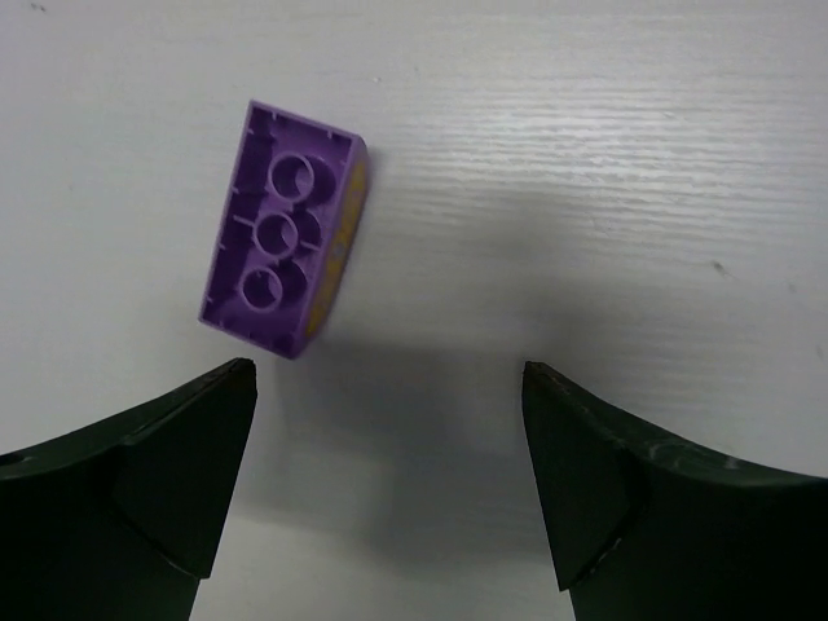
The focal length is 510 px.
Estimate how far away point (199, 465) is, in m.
0.11
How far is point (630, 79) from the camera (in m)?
0.13
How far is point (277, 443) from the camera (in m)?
0.18
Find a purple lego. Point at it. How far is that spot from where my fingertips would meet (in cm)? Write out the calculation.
Where the fingertips would meet: at (385, 372), depth: about 14.9 cm
Purple lego: at (298, 193), depth: about 14.1 cm
Ahead = object depth - fingertip depth = 14.1 - 14.9 = -0.8 cm
Right of the fingertips: about -2.4 cm
Down from the fingertips: about -5.1 cm
Distance = sqrt(ahead^2 + right^2 + down^2) = sqrt((-0.8)^2 + (-2.4)^2 + (-5.1)^2) = 5.7 cm
